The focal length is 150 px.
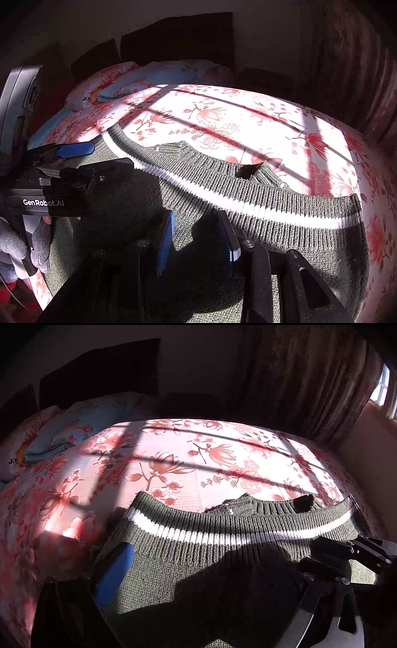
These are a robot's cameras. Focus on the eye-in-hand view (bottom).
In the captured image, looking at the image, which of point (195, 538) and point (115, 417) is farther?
point (115, 417)

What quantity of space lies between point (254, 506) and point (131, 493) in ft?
0.497

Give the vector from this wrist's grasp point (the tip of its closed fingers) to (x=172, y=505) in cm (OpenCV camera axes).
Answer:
(-2.9, -2.6, 4.6)

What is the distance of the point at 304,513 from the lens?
0.154 m

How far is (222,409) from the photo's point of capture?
4.063 ft

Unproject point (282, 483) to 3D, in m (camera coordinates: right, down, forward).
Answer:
(0.140, -0.024, 0.223)

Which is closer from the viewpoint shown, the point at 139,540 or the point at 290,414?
the point at 139,540

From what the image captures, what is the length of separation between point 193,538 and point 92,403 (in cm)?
101.8

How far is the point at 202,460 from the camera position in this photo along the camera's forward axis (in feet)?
0.773

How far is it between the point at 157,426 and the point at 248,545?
0.296 m

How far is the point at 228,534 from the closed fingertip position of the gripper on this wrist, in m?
0.029

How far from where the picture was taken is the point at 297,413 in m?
0.546

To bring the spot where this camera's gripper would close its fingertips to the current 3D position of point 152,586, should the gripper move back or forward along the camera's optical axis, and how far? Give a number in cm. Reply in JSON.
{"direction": "back", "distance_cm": 3.3}

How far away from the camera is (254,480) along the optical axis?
8.60 inches

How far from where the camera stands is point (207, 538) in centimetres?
13.0

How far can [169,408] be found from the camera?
3.556 ft

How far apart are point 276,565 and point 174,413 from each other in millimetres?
1259

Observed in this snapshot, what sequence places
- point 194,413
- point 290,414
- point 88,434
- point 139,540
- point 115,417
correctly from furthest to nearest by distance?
point 194,413, point 115,417, point 290,414, point 88,434, point 139,540

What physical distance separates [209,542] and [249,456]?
19.1cm

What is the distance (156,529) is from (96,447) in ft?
0.797

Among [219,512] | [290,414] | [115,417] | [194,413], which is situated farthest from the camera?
[194,413]

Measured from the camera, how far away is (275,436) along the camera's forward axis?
0.340m

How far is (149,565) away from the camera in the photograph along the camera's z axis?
105 mm

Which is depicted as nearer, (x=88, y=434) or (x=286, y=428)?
(x=88, y=434)

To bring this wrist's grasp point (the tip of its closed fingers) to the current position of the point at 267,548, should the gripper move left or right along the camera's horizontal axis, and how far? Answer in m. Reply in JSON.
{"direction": "right", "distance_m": 0.052}

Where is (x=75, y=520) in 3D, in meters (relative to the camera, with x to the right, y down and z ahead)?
(-0.154, 0.028, 0.146)

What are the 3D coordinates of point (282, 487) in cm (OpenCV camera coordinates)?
(13.8, -1.7, 21.7)
